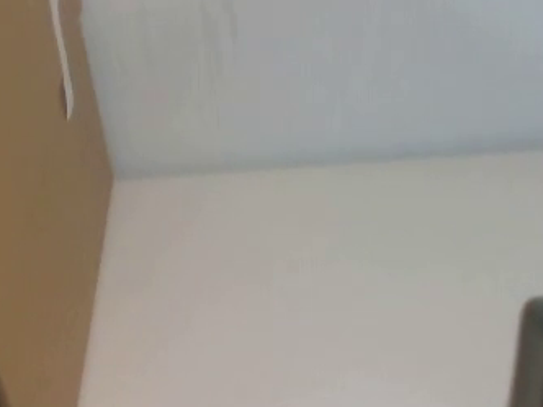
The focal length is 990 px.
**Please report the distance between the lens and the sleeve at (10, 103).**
About 457 millimetres

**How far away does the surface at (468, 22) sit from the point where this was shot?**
About 682 millimetres

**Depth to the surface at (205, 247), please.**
About 682 millimetres

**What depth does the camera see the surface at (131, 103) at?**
About 718 millimetres

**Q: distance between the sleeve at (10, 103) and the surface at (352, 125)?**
About 331 millimetres

